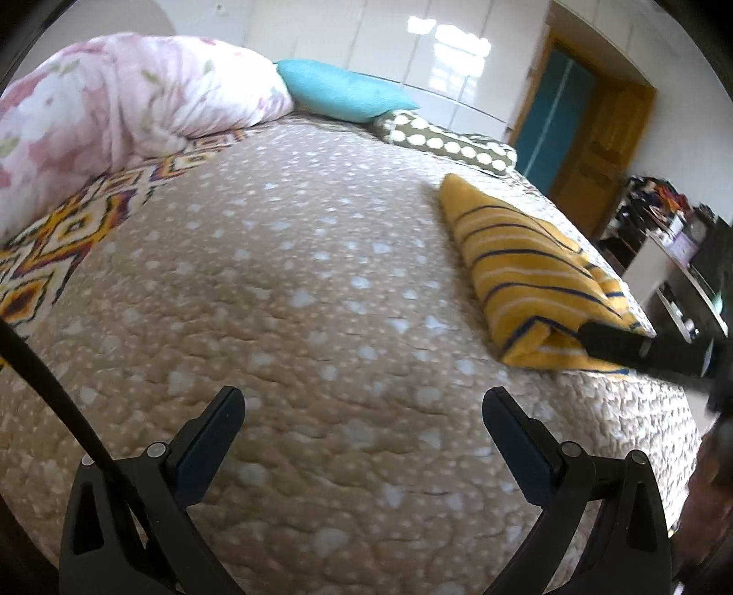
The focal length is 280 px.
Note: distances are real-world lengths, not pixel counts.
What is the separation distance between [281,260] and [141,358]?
0.419 feet

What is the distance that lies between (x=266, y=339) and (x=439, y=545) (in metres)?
0.14

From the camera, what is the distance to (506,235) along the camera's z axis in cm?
23.3

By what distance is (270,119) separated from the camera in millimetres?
641

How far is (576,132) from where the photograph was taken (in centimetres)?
215.4

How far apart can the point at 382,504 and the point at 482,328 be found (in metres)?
0.15

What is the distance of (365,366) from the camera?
16.2 centimetres

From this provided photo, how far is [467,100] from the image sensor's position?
5.355 ft

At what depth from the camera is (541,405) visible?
164mm

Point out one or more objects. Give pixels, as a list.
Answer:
- thin black cable [51, 389]

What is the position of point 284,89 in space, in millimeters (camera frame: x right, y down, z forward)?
(-218, -593, 572)

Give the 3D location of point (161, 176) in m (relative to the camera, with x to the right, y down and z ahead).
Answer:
(-0.289, -0.187, 0.291)

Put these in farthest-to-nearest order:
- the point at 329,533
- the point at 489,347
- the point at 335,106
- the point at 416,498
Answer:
the point at 335,106
the point at 489,347
the point at 416,498
the point at 329,533

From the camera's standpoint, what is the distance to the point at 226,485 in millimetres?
92

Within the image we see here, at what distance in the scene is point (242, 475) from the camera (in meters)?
0.10

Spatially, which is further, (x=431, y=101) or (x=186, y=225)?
(x=431, y=101)

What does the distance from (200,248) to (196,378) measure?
4.82 inches

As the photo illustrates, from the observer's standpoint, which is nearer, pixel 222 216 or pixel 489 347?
pixel 489 347
